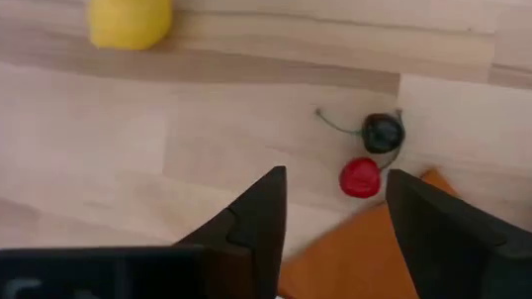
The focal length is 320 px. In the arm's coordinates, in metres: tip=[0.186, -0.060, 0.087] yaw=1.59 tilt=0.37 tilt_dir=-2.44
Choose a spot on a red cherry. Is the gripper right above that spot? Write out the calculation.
Red cherry: at (360, 182)
Going straight down, the gripper lands at: (355, 144)
Gap right in the image ~ 0.006 m
Gap up in the image ~ -0.020 m
Image right, in the arm's axes = (cos(yaw), sin(yaw)) = (cos(1.59), sin(1.59)) = (-0.019, 1.000)
Image up, in the arm's axes = (-sin(yaw), cos(yaw)) = (-1.000, -0.019)
Move = gap right * image right + gap up * image up = 0.006 * (-0.019, 1.000) + (-0.020) * (-1.000, -0.019) = (0.020, 0.006) m
Goal = tip + move = (0.186, -0.060) + (0.020, 0.006) = (0.206, -0.054) m
Length of the move = sqrt(0.020**2 + 0.006**2) = 0.021 m
Lined up (within 0.02 m)? 0.021 >= 0.02, so no
